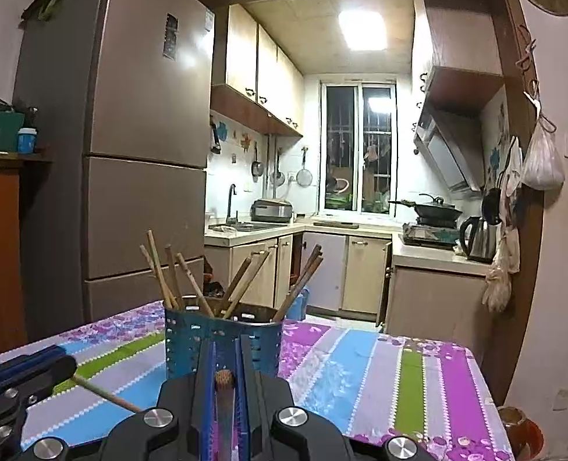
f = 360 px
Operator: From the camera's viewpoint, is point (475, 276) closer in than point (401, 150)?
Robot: yes
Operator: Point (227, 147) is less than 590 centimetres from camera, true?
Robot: yes
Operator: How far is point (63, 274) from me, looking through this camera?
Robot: 91.3 centimetres
